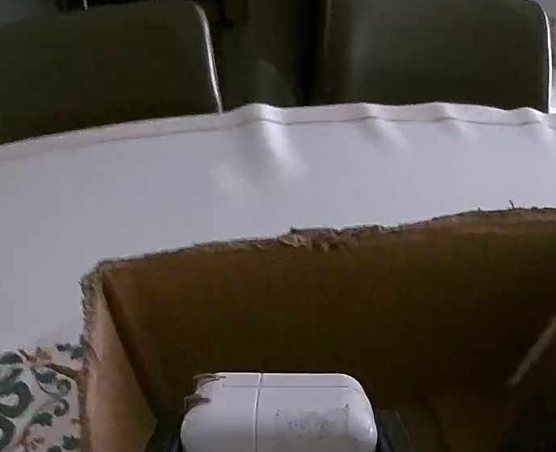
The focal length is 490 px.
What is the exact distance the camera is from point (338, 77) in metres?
0.734

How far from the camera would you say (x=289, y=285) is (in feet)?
0.597

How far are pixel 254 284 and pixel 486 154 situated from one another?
41.8 centimetres

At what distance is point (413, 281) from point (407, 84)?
1.989 ft

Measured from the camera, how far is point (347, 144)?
50.9 centimetres

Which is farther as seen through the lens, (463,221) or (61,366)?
(61,366)

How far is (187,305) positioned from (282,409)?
90 millimetres

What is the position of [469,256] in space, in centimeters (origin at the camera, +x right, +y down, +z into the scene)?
(7.9, 1.1, 19.2)

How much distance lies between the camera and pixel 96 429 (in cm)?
12.7

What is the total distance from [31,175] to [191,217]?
199mm

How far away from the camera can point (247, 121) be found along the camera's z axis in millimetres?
536

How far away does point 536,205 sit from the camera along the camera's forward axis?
44.5 cm

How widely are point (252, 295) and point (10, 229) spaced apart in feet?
1.107

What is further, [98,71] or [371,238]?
[98,71]

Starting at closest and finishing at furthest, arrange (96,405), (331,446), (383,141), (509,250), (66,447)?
(331,446), (96,405), (509,250), (66,447), (383,141)

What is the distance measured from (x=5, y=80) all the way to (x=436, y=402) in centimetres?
59.2

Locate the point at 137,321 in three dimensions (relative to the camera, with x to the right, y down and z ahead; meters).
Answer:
(-0.054, 0.035, 0.180)

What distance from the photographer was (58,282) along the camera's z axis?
1.203 feet

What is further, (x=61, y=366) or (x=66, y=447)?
(x=61, y=366)

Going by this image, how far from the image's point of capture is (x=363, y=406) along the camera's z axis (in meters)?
0.099

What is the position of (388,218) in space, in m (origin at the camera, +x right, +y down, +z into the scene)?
(0.096, -0.007, 0.423)

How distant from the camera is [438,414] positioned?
0.866 feet

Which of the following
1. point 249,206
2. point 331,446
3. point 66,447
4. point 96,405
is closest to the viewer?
point 331,446
